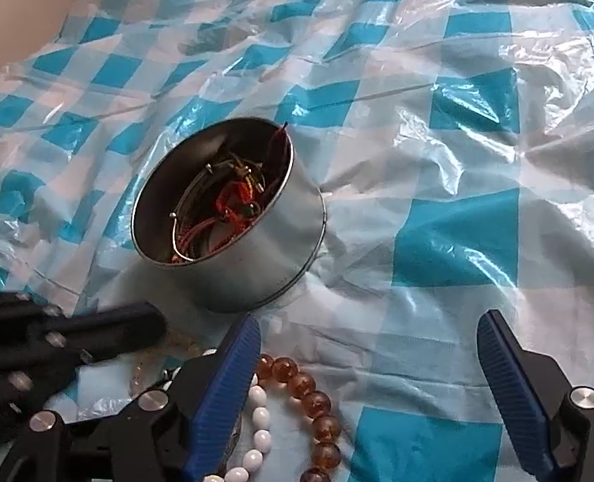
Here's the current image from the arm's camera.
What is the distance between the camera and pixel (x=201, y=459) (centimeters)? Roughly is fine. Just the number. 7
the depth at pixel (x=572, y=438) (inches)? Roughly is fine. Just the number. 2
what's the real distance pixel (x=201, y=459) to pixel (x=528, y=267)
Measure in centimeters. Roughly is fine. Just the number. 14
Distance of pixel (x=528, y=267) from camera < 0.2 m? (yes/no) yes
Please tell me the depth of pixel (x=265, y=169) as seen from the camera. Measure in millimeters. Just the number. 222
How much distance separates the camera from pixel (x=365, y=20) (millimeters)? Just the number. 355
